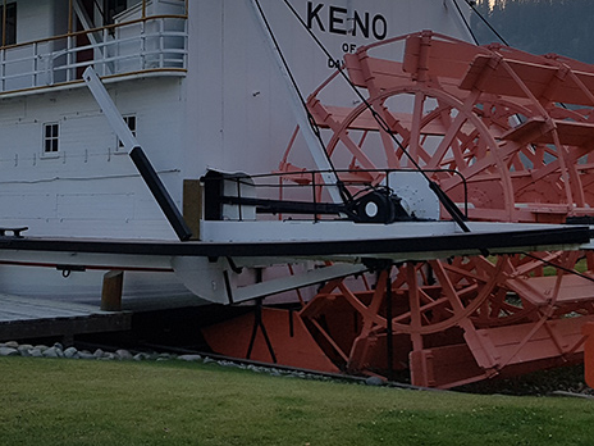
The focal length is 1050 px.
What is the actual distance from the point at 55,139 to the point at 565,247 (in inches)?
285

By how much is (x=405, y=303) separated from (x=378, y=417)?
7604 mm

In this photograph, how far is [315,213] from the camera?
1067 cm

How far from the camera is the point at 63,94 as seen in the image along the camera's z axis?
13.4 m

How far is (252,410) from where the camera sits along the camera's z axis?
646 centimetres

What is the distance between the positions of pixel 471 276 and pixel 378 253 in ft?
9.60

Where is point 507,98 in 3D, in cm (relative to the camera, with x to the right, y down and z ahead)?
(262, -157, 1322)

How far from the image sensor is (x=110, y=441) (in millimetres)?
5646

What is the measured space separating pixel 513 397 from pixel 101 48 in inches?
291

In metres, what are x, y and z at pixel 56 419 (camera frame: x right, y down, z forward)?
(-1.38, 1.13, 6.07)

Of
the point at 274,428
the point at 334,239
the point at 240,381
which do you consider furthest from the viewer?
the point at 334,239

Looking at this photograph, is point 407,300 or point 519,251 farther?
point 407,300

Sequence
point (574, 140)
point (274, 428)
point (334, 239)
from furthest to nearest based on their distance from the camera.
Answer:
point (574, 140), point (334, 239), point (274, 428)

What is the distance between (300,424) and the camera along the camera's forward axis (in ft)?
19.9

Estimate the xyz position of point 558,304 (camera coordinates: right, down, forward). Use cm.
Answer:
(294, 90, 1220)

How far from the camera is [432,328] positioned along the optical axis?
11465 mm

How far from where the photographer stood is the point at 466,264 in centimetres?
1277

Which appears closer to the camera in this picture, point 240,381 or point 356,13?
point 240,381

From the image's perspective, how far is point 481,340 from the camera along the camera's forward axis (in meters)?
11.5

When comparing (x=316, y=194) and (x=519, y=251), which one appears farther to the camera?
(x=316, y=194)

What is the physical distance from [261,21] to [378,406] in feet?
22.2

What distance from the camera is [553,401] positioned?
7.36 m

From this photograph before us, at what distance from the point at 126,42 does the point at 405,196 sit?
14.3 ft
